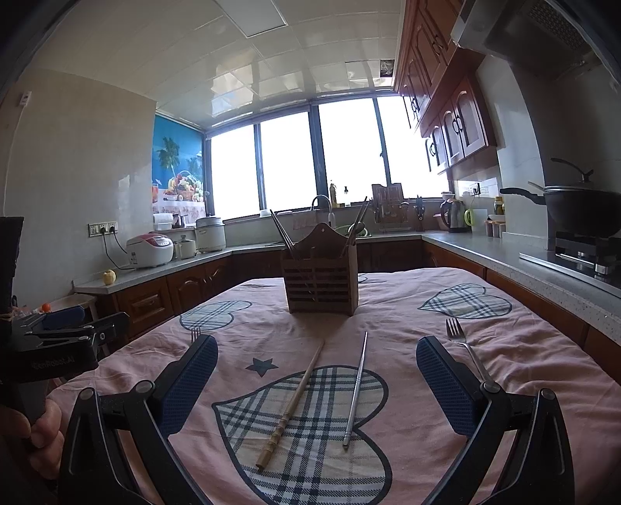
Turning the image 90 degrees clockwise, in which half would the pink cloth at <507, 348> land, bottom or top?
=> bottom
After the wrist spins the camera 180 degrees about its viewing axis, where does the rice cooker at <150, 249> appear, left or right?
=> right
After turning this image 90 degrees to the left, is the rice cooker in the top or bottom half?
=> bottom
